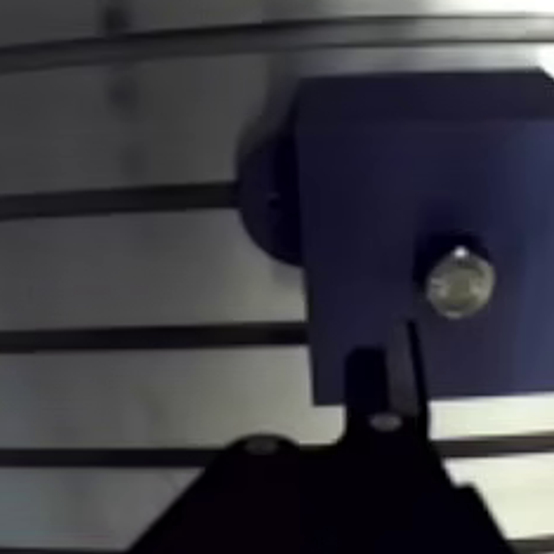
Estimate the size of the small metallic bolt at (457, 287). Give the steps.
Actual size: about 1.7 cm
Edges: (435, 310), (485, 260)
Size in the image = sqrt((485 - 435)^2 + (310 - 260)^2) = 71 px
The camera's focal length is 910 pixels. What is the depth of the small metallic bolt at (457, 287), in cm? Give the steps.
Depth = focal length * actual size / size in the image = 910 * 1.7 / 71 = 21.8 cm
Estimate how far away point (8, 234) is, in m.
0.294
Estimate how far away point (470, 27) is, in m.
0.274
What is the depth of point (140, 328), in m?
0.313
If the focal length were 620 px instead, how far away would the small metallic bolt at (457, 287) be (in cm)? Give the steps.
Depth = focal length * actual size / size in the image = 620 * 1.7 / 71 = 14.8 cm
